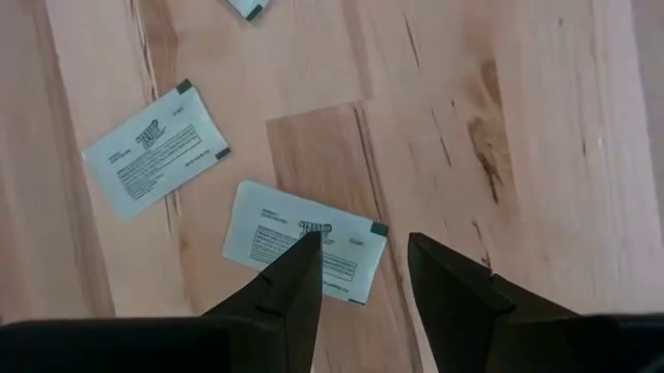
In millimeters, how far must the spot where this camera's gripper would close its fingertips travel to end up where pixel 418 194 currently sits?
25

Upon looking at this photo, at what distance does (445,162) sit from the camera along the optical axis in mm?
116

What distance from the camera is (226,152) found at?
0.129 meters

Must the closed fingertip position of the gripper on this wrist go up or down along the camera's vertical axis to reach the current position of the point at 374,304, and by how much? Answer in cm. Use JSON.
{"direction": "down", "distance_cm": 2.4}

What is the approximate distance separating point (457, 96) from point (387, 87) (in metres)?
0.024

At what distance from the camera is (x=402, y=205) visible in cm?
11.9

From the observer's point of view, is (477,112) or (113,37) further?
(113,37)

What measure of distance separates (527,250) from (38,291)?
0.653ft

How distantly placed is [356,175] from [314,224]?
24mm

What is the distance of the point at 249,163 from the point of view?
0.127 metres

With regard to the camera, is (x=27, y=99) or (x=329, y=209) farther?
(x=27, y=99)

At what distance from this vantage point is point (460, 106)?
0.375 feet

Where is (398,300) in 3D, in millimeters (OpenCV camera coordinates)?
(21, 41, 120)

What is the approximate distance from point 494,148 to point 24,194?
0.193m

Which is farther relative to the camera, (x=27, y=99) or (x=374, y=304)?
(x=27, y=99)

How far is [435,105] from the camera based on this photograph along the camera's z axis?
0.116 meters

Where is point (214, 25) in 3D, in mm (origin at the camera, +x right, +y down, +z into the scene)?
(-48, -62, 129)

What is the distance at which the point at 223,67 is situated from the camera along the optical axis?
0.128 m

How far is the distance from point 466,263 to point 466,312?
0.051 feet

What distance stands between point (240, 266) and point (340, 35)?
0.094m

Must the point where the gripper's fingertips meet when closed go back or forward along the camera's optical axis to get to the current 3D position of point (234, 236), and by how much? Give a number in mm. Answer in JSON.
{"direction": "forward", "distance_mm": 20}

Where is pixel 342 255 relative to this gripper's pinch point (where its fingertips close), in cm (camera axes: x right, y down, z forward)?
(-0.9, 0.6, 1.3)

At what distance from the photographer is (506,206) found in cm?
11.3

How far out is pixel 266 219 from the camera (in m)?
0.127

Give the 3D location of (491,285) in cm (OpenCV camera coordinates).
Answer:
(3.1, 2.0, 6.9)
